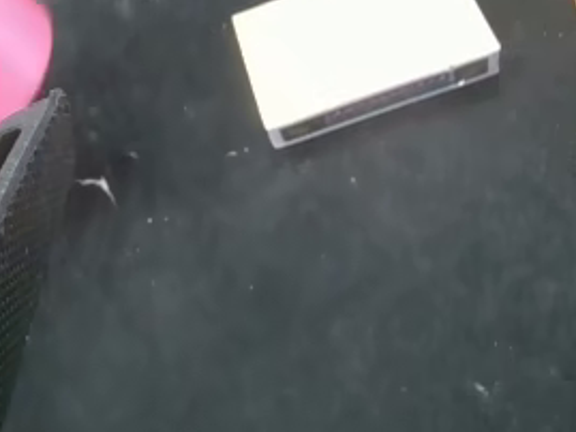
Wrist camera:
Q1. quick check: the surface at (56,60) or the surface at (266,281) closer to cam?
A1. surface at (266,281)

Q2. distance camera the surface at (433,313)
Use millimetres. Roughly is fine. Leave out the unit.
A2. 248

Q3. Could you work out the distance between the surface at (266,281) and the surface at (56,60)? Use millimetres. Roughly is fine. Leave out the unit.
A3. 159

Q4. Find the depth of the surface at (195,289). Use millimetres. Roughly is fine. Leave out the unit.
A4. 270

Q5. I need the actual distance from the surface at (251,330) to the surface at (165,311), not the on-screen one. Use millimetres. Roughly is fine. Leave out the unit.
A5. 35

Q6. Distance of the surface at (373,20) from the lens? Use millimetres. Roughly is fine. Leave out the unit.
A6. 281

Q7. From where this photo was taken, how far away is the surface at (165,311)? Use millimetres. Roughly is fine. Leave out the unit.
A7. 269

